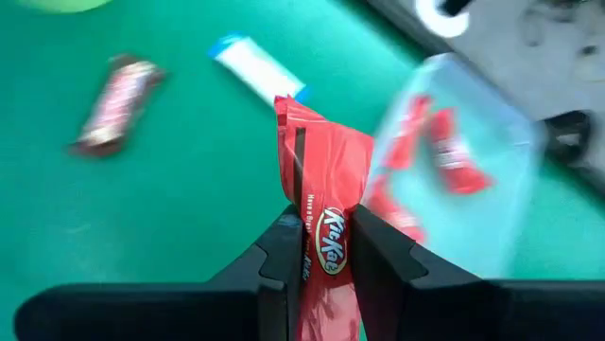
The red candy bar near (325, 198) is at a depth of 9 cm.
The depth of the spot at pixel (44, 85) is 25 cm.
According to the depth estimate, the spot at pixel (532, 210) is 35 cm from the camera.
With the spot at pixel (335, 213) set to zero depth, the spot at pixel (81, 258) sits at 13 cm.
